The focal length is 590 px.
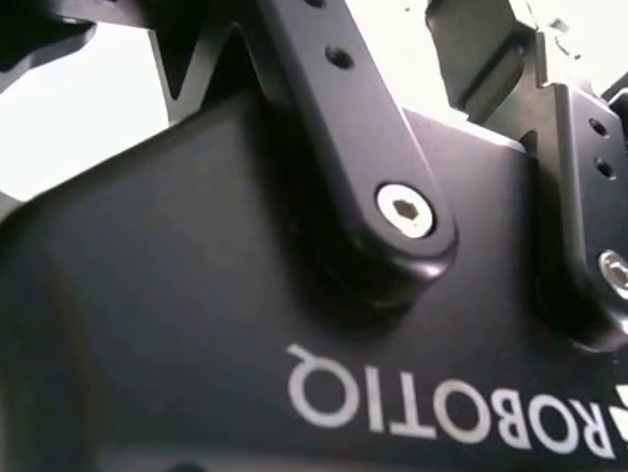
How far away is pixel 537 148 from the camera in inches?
4.29

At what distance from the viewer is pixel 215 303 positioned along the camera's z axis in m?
0.066

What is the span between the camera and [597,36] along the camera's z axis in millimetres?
216

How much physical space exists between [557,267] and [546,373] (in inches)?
0.65

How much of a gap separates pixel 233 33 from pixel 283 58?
0.058 ft

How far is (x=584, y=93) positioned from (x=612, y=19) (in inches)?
4.83

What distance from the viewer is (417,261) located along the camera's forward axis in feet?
0.227

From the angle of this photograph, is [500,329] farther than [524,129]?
No

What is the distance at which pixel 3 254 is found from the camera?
0.064 metres

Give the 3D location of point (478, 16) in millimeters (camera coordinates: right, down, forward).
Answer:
(42, -55, 148)

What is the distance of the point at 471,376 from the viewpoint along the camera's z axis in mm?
72

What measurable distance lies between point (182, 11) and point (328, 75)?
5.3cm

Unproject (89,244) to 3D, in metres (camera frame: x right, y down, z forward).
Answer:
(-0.024, 0.001, 0.065)

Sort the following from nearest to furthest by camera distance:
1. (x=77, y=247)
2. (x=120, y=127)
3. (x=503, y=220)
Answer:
(x=77, y=247)
(x=503, y=220)
(x=120, y=127)

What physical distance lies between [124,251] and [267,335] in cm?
1.8

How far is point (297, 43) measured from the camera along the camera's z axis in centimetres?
8.6

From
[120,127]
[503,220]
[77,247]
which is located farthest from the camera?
[120,127]

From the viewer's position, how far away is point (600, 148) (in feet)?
0.345

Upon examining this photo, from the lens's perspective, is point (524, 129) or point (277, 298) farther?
point (524, 129)

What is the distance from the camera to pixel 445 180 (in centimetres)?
9.2

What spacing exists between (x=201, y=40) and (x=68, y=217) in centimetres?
5.6

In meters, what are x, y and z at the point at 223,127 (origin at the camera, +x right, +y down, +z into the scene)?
(-0.012, -0.015, 0.082)

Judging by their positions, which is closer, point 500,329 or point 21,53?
point 500,329
